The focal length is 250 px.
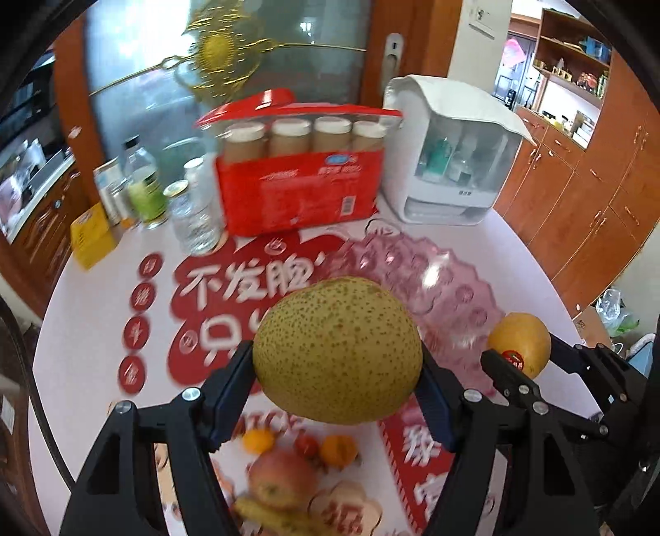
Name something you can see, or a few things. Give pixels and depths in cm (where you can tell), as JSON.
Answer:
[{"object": "pale pink counter", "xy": [507, 247], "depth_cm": 49.5}, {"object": "frosted glass door", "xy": [231, 74]}, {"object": "white handle plate", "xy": [392, 50]}, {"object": "cream wall", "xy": [480, 37]}]

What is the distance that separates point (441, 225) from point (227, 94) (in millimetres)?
525

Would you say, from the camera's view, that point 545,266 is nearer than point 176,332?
No

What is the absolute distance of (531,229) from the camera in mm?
1446

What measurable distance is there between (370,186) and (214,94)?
1.189ft

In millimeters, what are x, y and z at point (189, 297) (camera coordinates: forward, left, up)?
(343, 211, -28)

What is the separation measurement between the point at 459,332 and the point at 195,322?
1.235 ft

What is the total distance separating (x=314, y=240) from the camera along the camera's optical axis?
43.9 cm

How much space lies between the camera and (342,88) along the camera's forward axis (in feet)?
1.38

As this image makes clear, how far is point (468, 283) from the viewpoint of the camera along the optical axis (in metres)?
0.34

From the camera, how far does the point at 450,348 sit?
31.8 centimetres

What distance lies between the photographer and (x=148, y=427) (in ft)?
0.19

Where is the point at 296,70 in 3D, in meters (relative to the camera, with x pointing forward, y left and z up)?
(0.367, 0.063, 0.408)

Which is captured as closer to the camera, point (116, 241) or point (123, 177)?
point (123, 177)

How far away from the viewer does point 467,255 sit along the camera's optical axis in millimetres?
460

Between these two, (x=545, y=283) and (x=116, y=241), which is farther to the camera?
(x=545, y=283)

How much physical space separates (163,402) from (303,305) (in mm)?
293

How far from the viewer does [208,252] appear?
1.314ft
